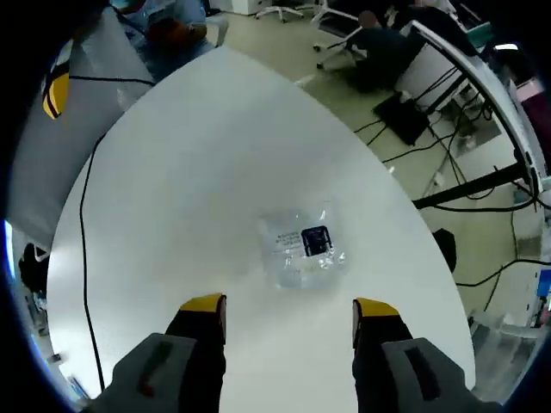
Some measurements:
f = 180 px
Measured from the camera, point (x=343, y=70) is 104.5 centimetres away.
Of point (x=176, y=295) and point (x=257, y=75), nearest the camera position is point (x=176, y=295).
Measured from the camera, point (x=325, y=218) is 14.6 centimetres away.
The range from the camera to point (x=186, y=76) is 16.4 centimetres.
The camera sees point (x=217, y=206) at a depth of 14.2 centimetres.
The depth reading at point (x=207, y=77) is 16.4 centimetres.
